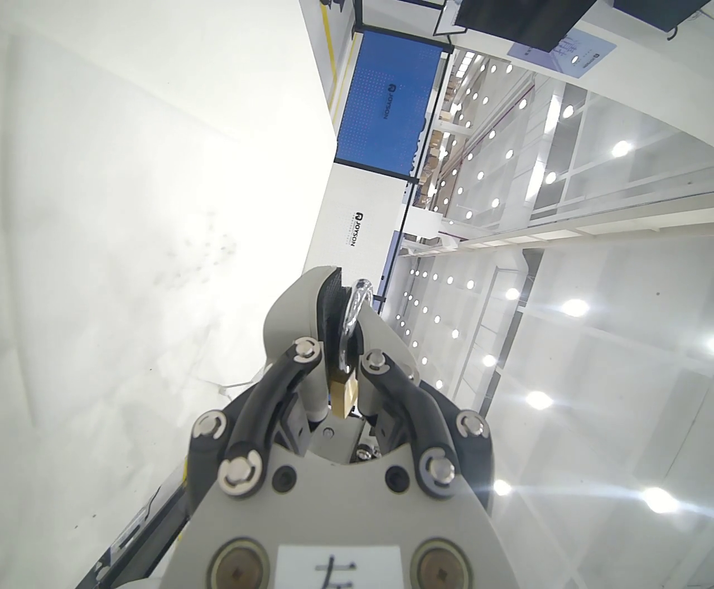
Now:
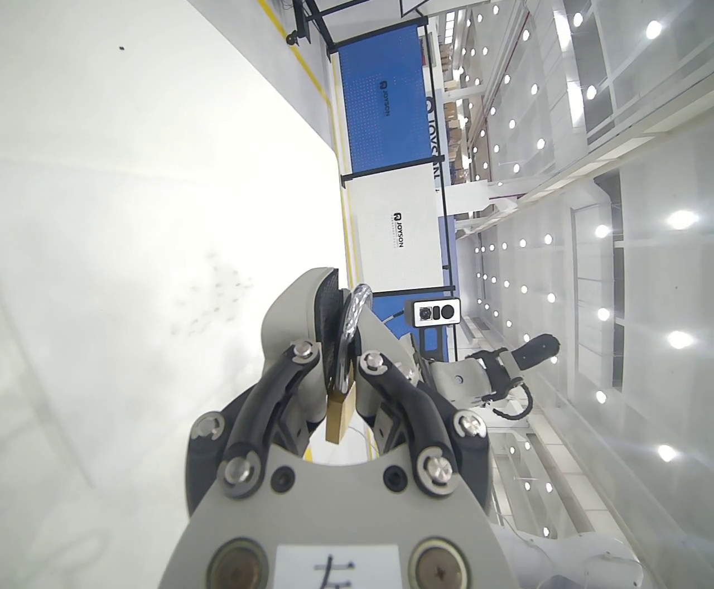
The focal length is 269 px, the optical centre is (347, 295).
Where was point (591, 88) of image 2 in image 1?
[552, 174]
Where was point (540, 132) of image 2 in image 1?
[499, 193]
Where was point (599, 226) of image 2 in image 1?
[512, 288]
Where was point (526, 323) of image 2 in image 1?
[428, 348]
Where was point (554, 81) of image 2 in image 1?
[527, 154]
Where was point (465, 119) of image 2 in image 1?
[445, 152]
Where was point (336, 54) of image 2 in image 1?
[360, 35]
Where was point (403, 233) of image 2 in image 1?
[358, 233]
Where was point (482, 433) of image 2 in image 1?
on the gripper
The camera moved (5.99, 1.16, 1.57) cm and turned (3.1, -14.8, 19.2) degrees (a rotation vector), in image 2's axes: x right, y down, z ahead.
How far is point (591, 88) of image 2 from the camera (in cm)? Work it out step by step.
Match in image 1: (552, 174)
Lens distortion: too large to triangulate
Depth ≈ 333.9 cm
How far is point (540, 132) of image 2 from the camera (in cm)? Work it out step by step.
Match in image 1: (499, 193)
Lens distortion: too large to triangulate
Depth ≈ 436.2 cm
